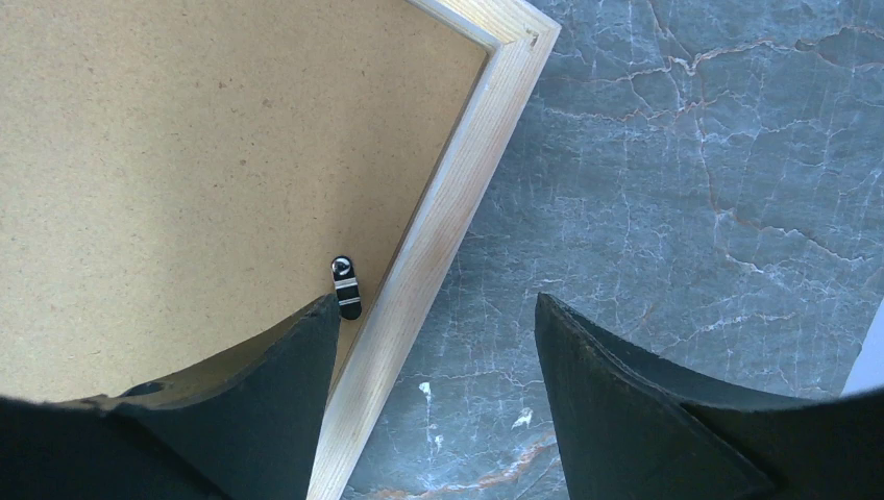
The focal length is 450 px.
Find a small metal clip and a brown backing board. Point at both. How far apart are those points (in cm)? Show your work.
Small metal clip: pixel (342, 265), depth: about 16.2 cm
Brown backing board: pixel (225, 129), depth: about 14.5 cm
Difference across the image: about 5.6 cm
Depth difference = 16.2 - 14.5 = 1.7 cm
Straight-line distance = sqrt(difference across the image^2 + depth difference^2) = sqrt(5.6^2 + 1.7^2) = 5.9 cm
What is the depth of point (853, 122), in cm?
21.2
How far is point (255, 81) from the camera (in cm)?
14.4
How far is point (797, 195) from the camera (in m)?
0.211
